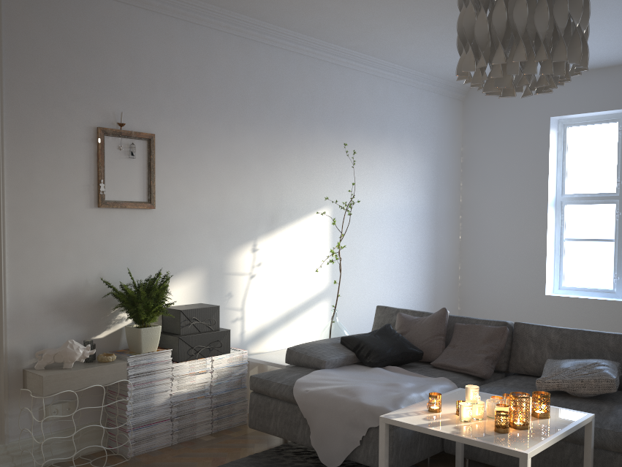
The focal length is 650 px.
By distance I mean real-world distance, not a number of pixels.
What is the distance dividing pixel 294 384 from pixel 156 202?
4.68ft

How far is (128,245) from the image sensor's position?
3.94 meters

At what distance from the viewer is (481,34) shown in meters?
1.77

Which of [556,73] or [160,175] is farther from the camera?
[160,175]

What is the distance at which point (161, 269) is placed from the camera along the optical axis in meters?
4.12

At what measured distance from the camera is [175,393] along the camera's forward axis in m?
3.89

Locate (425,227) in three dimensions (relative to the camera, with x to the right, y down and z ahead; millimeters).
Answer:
(1124, -56, 6449)

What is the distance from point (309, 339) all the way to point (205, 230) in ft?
4.55

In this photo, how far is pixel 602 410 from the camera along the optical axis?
10.5 ft

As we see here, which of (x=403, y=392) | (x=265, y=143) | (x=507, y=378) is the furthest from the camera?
(x=265, y=143)

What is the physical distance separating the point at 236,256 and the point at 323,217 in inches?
38.9

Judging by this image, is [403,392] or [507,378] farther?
[507,378]

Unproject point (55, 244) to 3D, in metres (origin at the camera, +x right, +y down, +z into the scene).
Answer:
(-1.43, 0.06, 3.59)

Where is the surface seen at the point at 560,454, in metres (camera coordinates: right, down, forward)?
(1.21, 1.07, 3.14)

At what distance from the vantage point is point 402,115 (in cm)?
612

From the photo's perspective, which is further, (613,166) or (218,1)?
(613,166)

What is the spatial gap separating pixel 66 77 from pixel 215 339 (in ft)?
5.92

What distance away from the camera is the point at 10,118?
3402 millimetres

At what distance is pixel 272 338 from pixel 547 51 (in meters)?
3.51

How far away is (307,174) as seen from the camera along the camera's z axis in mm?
5147

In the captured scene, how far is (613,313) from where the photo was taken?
19.5 feet

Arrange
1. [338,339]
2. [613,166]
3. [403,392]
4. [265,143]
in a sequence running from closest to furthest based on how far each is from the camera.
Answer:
[403,392]
[338,339]
[265,143]
[613,166]

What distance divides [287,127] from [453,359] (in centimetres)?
211
